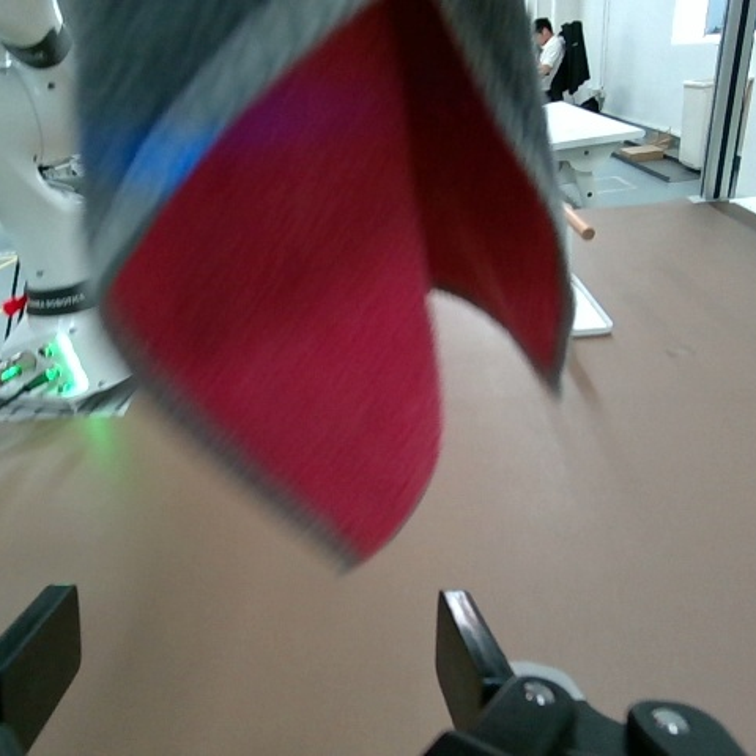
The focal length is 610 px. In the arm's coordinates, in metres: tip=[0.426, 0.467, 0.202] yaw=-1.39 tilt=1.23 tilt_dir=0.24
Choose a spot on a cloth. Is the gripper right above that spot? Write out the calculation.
Cloth: at (287, 315)
Spot straight below the gripper: (264, 602)
Offset right in the picture ≈ 0.019 m
Offset up in the picture ≈ 0.012 m
Picture right, in the arm's axes = (cos(yaw), sin(yaw)) = (cos(-1.39), sin(-1.39)) = (0.180, -0.984)
Picture up, in the arm's axes = (-sin(yaw), cos(yaw)) = (0.984, 0.180)
Move = offset right × picture right + offset up × picture up = 0.019 × (0.180, -0.984) + 0.012 × (0.984, 0.180) = (0.015, -0.017) m
New position = tip + move = (0.426, 0.467) + (0.015, -0.017) = (0.441, 0.450) m
Length of the move = √(0.015² + (-0.017)²) = 0.023 m
Lined up (within 0.02 m)? 0.023 ≥ 0.02, so no
